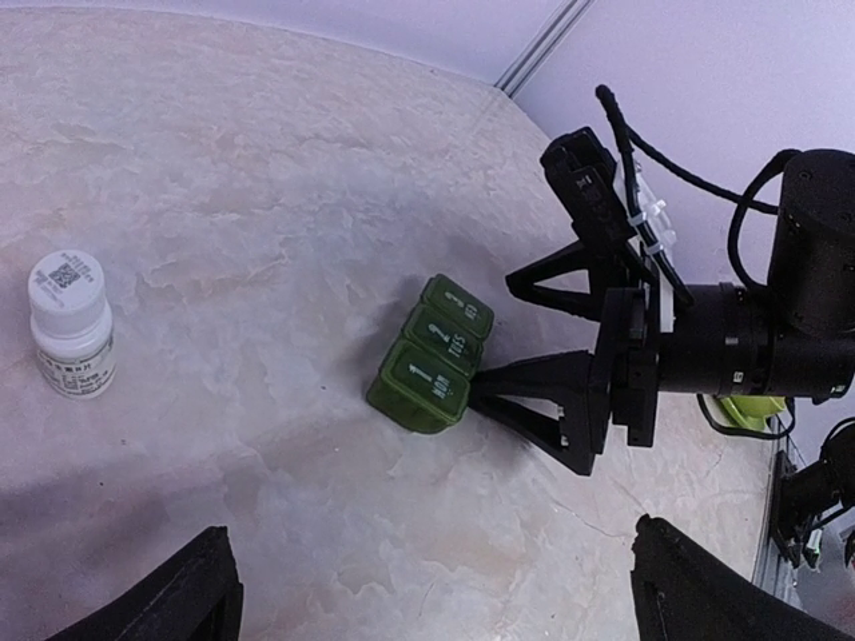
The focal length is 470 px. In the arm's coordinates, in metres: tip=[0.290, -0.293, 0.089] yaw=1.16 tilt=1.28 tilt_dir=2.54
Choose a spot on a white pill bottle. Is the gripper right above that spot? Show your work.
White pill bottle: pixel (72, 314)
Spot straight below the gripper: (311, 600)
Gap right in the picture ≈ -0.101 m
Gap up in the picture ≈ 0.049 m
Picture right, in the arm's axes = (cos(yaw), sin(yaw)) = (cos(1.16), sin(1.16)) = (0.399, 0.917)
Picture up, in the arm's axes = (-sin(yaw), cos(yaw)) = (-0.917, 0.399)
Move = gap right × picture right + gap up × picture up = -0.101 × (0.399, 0.917) + 0.049 × (-0.917, 0.399) = (-0.085, -0.073) m
Goal = tip + move = (0.290, -0.293) + (-0.085, -0.073) = (0.205, -0.366) m
Distance to move = √((-0.085)² + (-0.073)²) = 0.112 m
Lined up (within 0.02 m)? 0.112 ≥ 0.02, so no
